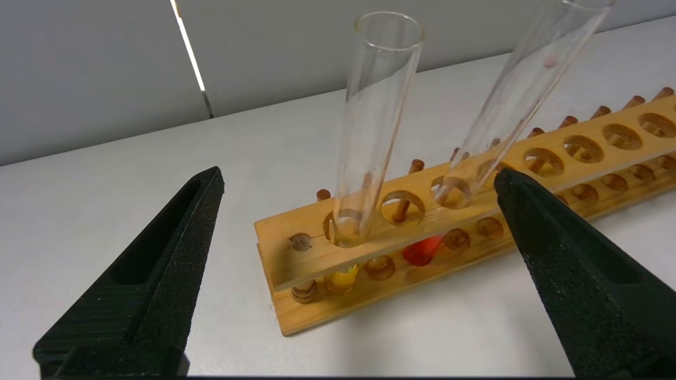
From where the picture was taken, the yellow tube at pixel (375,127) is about 10.9 cm away.
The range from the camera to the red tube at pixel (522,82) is 12.0 cm.
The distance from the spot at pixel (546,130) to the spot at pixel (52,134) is 45.7 cm.
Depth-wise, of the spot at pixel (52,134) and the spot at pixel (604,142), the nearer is the spot at pixel (604,142).
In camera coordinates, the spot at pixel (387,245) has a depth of 16.5 cm.
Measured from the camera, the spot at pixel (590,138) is 21.0 cm away.
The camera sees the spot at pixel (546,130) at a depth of 34.3 cm.
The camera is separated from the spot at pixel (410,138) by 33.2 cm.
